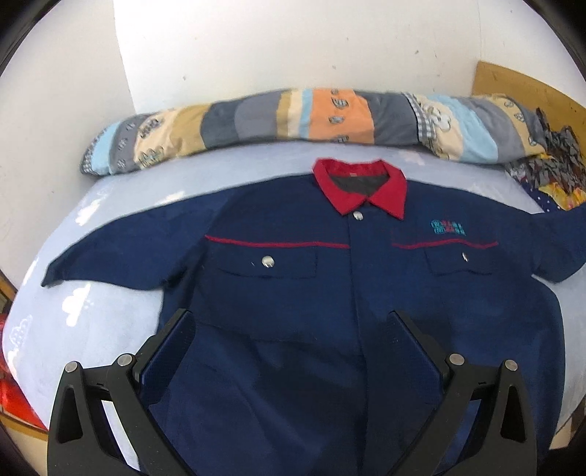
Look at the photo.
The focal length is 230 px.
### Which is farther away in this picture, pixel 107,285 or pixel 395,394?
pixel 107,285

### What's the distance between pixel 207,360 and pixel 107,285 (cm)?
26.6

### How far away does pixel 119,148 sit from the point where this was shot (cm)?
57.8

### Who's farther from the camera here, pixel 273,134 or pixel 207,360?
pixel 273,134

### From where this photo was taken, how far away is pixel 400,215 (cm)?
32.6

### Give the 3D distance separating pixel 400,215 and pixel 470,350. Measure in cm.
22.8

